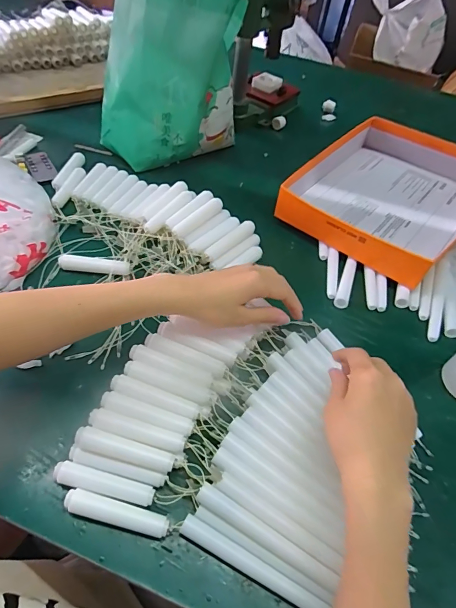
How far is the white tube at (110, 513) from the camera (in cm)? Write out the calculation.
Opposite edges: (64, 498), (167, 530)
Physical size ≈ 9.3 cm
Size in the image = √((167 − 64)² + (530 − 498)²) = 108 px
Focal length ≈ 380 px
Depth = focal length × physical size ÷ size in the image = 380 × 9.3 ÷ 108 = 32.7 cm
